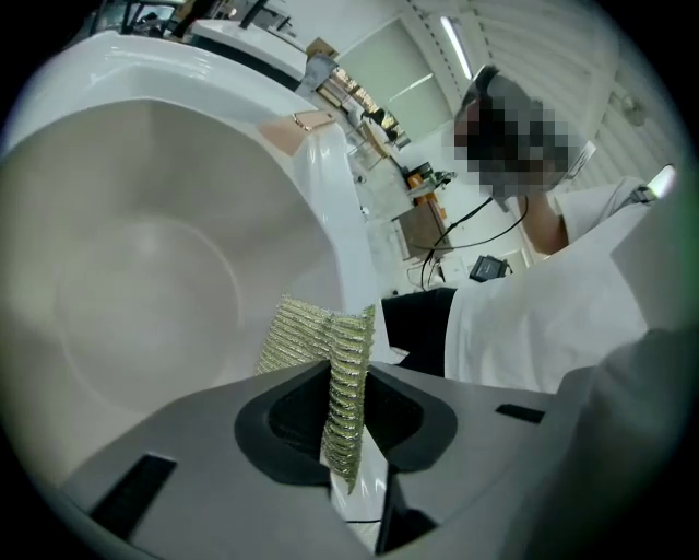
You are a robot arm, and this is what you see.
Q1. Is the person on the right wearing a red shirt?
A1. No, the person's shirt is white.

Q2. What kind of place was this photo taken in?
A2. It was taken indoors, in a bright room with white walls and a sloped white ceiling, like a workshop or lab.

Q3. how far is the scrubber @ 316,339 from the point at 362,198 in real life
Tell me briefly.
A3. Straight line: 2324 mm.

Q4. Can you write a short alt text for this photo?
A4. A gripper holds a shiny, ridged yellow-green scrubber beside a large white basin, with a person nearby.

